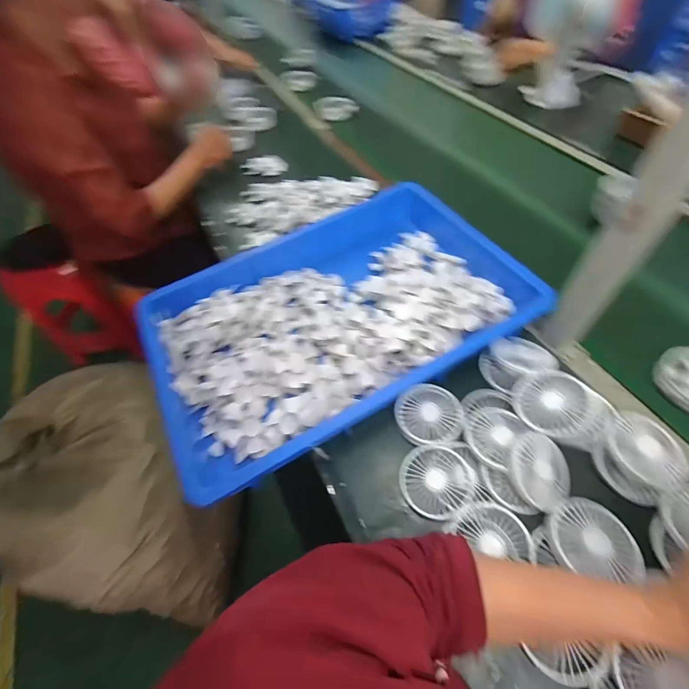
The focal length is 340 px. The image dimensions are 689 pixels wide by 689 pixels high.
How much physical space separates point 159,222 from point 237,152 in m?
0.297

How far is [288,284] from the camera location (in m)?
0.651

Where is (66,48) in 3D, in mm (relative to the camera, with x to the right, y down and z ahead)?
(-602, -640, 741)

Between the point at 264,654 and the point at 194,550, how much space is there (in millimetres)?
911

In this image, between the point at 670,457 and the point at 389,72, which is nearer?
the point at 670,457

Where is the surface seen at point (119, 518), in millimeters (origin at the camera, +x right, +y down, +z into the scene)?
(-536, 415, 816)

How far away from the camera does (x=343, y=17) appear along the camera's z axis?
1402 millimetres

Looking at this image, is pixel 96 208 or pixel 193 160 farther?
pixel 193 160

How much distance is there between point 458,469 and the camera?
44.6cm

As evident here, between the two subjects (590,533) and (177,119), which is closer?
(590,533)

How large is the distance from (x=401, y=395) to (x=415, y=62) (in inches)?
52.31

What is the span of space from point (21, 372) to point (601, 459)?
2.100 meters

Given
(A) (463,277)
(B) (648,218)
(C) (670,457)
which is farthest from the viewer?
(A) (463,277)

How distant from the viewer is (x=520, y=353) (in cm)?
51.2

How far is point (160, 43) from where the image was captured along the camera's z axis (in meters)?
1.143

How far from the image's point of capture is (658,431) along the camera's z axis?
1.419ft

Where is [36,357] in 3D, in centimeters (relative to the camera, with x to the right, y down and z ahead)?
(-144.2, 6.0, 160.1)

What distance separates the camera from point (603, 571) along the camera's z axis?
14.07 inches

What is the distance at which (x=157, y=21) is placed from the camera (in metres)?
1.038

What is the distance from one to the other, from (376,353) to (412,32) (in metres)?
1.534

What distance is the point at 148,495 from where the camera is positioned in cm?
83.6

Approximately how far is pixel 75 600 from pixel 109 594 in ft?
0.225

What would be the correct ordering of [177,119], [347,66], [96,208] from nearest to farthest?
[96,208] → [177,119] → [347,66]
